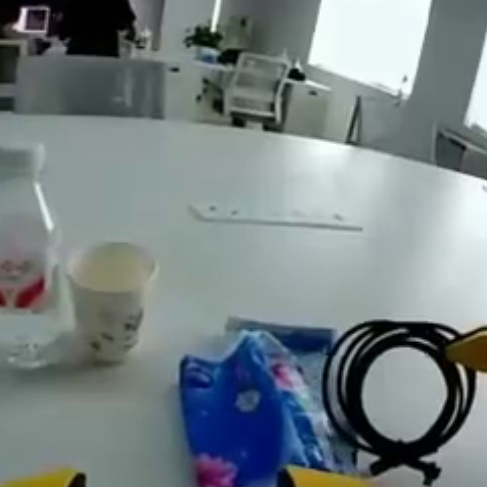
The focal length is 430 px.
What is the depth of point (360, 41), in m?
3.39
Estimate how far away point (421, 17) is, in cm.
262.0
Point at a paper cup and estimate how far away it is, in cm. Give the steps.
Position in the image: (110, 275)
Endpoints: (113, 243), (113, 362)
Size in the image = 362 - 243 = 119 px
Physical size ~ 9.5 cm
Distance from the camera = focal length * physical size / size in the image = 430 * 9.5 / 119 = 34.3 cm
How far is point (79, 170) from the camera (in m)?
0.68
